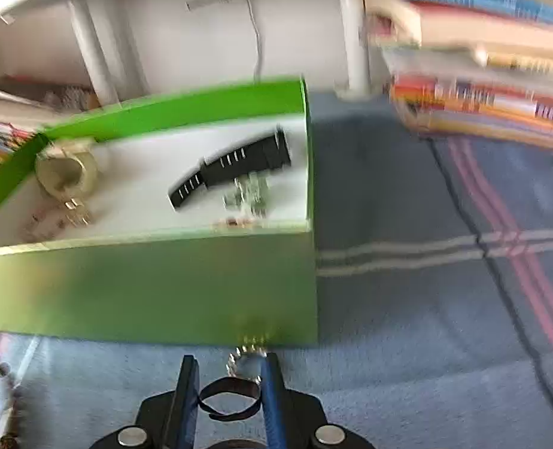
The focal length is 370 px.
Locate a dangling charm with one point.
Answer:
[231,398]

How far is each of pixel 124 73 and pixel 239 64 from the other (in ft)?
0.555

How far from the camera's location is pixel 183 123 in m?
0.313

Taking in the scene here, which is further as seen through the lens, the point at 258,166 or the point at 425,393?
the point at 258,166

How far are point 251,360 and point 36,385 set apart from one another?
5.00 inches

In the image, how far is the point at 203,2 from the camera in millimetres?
444

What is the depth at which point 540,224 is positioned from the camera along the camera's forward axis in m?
0.219

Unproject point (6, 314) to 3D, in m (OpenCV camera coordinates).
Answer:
(-0.166, 0.051, 0.178)

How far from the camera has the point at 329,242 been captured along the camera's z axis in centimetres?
22.9

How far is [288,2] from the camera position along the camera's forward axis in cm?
44.2

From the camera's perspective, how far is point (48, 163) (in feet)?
1.023

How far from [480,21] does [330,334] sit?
0.263 m

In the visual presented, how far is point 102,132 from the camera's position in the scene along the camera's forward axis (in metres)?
0.315

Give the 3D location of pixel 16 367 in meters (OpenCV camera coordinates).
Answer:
(-0.159, 0.084, 0.172)

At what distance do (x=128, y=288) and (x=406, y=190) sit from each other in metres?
0.204

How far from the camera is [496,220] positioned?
22.9cm

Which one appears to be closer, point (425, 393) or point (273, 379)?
point (273, 379)

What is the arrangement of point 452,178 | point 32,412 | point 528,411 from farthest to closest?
point 452,178 → point 32,412 → point 528,411
